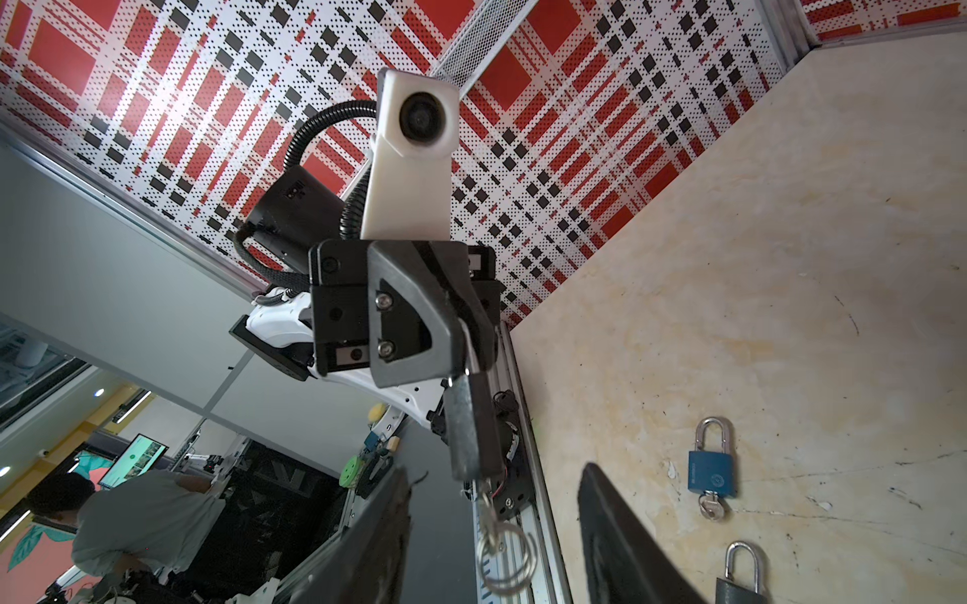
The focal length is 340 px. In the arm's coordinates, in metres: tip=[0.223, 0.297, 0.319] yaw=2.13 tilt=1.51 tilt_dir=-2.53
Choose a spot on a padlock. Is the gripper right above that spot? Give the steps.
Padlock: at (472, 434)
Where the gripper would land: (485, 488)
Error right in the image ~ 0.001 m
Error up in the image ~ 0.011 m
Image right, in the arm's axes = (cos(yaw), sin(yaw)) = (cos(2.13), sin(2.13)) = (-0.531, 0.848)
Image up, in the arm's axes = (-sin(yaw), cos(yaw)) = (-0.848, -0.531)
Move = error right * image right + error up * image up = 0.001 * (-0.531, 0.848) + 0.011 * (-0.848, -0.531) = (-0.010, -0.005) m
New position = tip + move = (0.223, 0.297) + (-0.010, -0.005) = (0.213, 0.292) m
Length of the move = sqrt((-0.010)**2 + (-0.005)**2) = 0.011 m
Lined up (within 0.02 m)? 0.011 < 0.02, so yes
